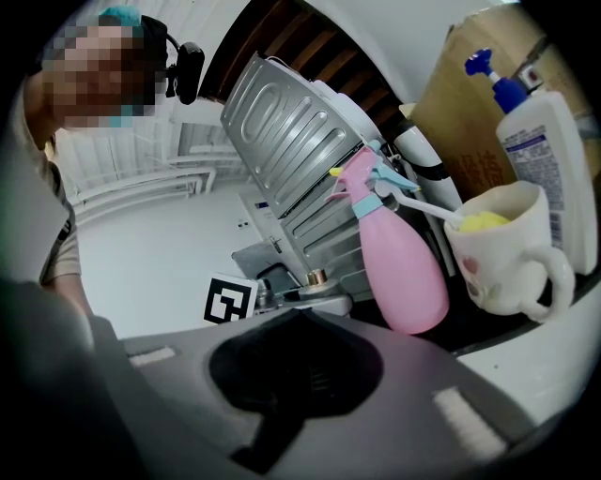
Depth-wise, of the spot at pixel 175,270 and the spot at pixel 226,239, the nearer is the spot at pixel 175,270.
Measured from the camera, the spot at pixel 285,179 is 0.564 m away.
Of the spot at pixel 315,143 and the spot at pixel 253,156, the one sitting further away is the spot at pixel 253,156.
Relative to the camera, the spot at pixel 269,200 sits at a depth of 0.656 m.
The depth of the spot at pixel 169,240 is 1.376 m.
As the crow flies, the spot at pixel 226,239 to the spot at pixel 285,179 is 1.680 m.
